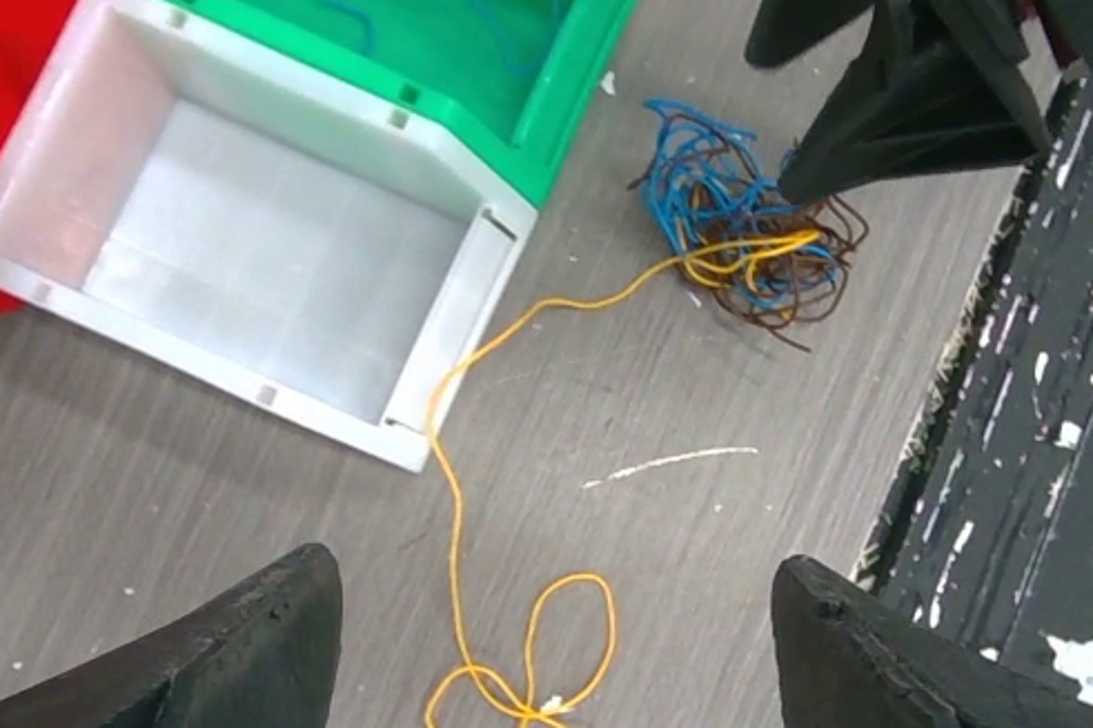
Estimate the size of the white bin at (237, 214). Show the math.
Actual size ≈ 18.4 cm
Edges: (20, 116), (484, 327)
Size in the image = √((484 - 20)² + (327 - 116)²) = 510 px
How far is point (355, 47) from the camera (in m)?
0.429
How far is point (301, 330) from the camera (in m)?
0.421
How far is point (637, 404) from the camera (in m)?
0.429
